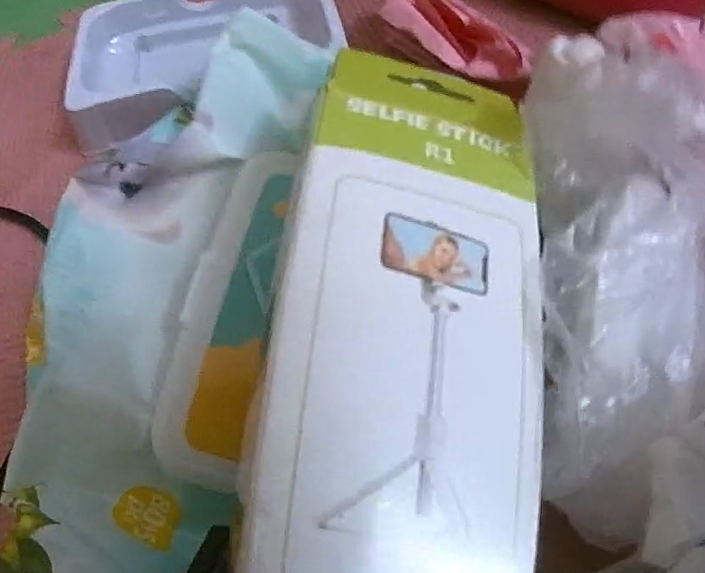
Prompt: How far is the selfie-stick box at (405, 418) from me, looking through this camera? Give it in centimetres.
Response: 7.5

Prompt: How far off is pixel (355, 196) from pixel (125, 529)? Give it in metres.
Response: 0.093

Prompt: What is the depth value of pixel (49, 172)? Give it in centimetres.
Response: 18.6

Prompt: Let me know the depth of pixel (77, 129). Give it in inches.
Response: 6.9

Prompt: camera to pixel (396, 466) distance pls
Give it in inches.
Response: 2.8

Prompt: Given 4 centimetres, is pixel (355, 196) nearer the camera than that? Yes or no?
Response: No

